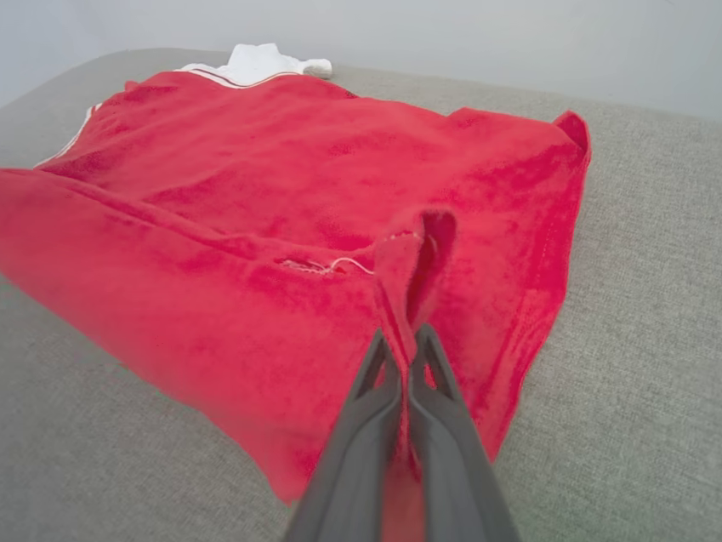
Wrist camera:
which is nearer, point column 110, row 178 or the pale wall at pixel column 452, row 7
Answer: Point column 110, row 178 is closer to the camera.
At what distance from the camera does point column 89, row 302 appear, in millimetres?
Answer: Roughly 188mm.
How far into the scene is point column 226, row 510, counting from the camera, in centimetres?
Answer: Point column 226, row 510 sits about 15.6cm away.
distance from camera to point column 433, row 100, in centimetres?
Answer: About 33.1cm.
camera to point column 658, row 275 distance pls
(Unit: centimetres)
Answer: 17.7cm or so.
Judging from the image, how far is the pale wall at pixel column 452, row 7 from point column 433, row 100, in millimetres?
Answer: Looks like 258mm.
